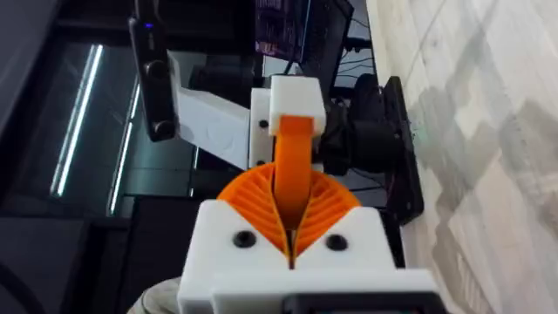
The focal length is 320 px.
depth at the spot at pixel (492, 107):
0.26 m
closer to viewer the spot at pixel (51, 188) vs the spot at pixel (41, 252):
the spot at pixel (41, 252)
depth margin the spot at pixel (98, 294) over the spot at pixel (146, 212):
0.31 m
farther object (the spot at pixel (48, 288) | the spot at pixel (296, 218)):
the spot at pixel (48, 288)
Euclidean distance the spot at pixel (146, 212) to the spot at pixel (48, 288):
0.84 m
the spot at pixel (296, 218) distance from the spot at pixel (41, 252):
2.46 m
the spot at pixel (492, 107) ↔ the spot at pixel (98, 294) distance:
2.47 m
